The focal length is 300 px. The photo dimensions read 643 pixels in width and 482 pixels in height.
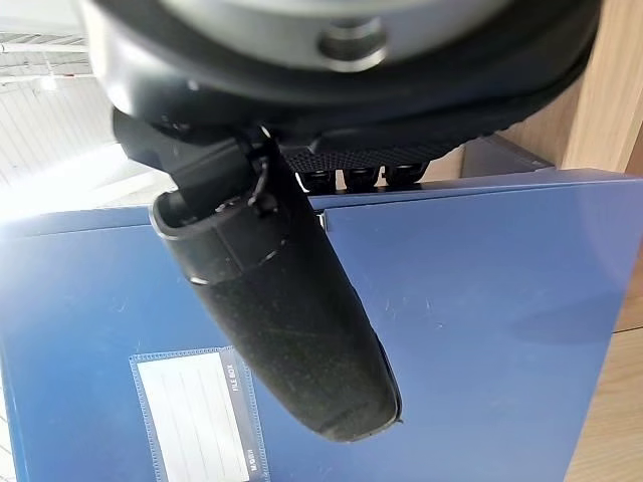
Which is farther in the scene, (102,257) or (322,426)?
(102,257)

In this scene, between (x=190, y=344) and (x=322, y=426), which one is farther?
(x=190, y=344)

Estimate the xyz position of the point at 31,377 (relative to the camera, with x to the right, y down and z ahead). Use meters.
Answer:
(-0.130, 0.058, 0.135)

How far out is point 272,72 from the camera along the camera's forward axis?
0.155 feet

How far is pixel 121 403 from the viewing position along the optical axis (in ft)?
0.51

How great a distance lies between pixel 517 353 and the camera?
0.15 metres

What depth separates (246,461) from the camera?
173 mm

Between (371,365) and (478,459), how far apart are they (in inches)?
6.05

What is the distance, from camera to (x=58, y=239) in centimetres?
12.3

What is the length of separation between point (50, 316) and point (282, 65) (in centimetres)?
15.5

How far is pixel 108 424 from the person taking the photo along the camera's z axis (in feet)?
0.52

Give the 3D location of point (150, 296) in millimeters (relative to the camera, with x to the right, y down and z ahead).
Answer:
(-82, 23, 146)

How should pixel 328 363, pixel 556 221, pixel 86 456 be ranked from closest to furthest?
pixel 328 363
pixel 556 221
pixel 86 456

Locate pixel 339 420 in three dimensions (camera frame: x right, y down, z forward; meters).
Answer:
(0.005, 0.040, 0.070)

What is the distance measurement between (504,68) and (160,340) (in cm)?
16.7

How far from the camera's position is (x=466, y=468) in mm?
169

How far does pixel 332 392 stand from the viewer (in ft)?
0.22

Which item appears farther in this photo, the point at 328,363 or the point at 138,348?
the point at 138,348

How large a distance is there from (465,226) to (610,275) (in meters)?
0.08

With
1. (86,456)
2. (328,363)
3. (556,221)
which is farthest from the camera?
(86,456)

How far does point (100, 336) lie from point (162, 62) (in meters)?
0.15

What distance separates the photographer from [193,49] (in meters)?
0.04

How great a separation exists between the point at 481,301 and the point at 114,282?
16.9 cm
